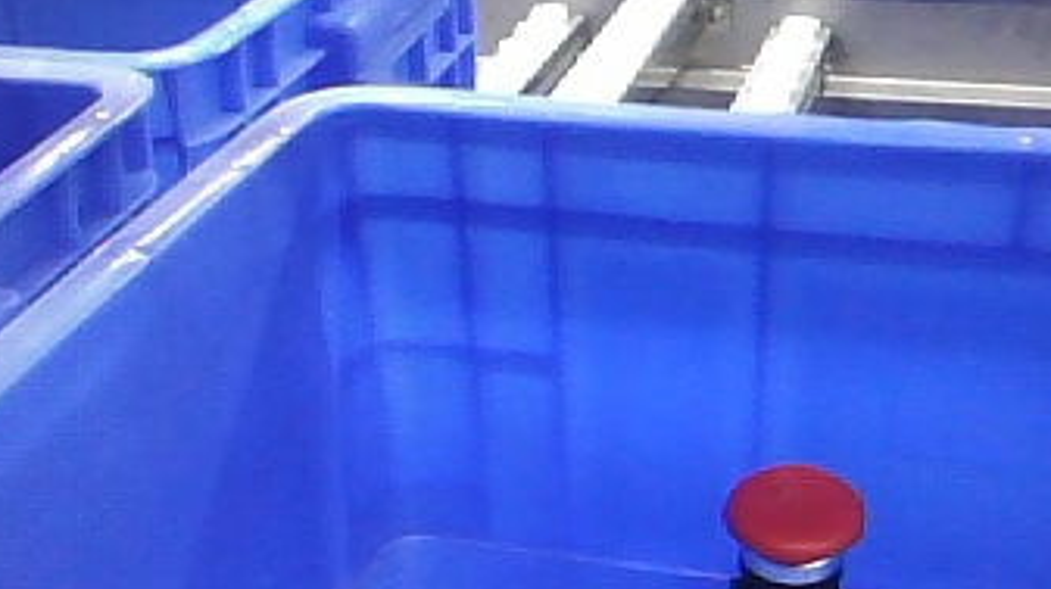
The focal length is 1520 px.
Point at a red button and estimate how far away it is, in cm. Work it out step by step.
Position in the image: (796, 515)
Endpoints: (725, 515), (862, 515)
Apparent size = 862 - 725 = 137 px
True size ≈ 3.6 cm
Distance = focal length * true size / apparent size = 1520 * 3.6 / 137 = 39.9 cm
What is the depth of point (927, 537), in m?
0.465
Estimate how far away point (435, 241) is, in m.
0.454
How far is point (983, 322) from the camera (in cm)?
42.0
